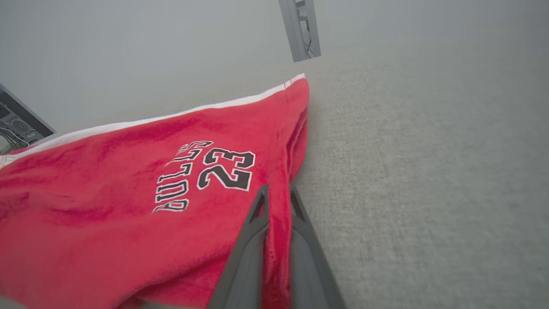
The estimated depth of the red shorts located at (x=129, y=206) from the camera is 12.5 cm.
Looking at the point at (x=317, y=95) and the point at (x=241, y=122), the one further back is the point at (x=317, y=95).
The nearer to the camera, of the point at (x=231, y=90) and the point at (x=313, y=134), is the point at (x=313, y=134).
